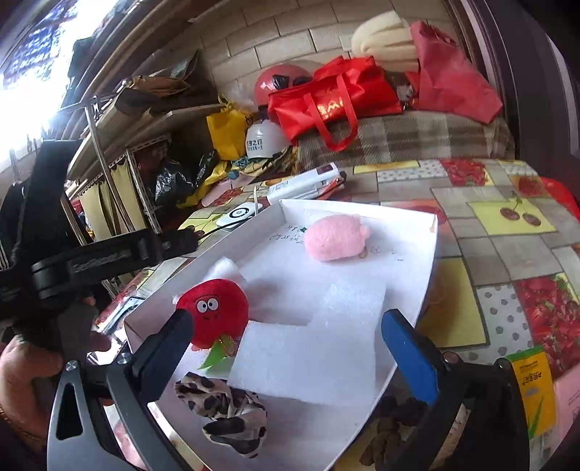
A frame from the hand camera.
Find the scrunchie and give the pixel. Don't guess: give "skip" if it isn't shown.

225,409

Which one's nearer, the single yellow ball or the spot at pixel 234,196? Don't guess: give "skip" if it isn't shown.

skip

